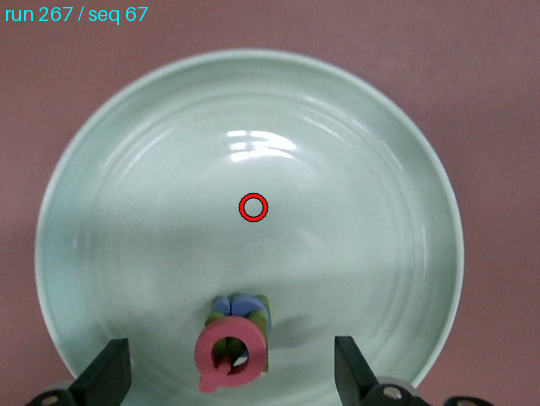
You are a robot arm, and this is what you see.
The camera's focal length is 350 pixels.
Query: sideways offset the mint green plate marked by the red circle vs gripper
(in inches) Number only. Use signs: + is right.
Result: +0.4
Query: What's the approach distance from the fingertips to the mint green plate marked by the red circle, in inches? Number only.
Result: 0.8
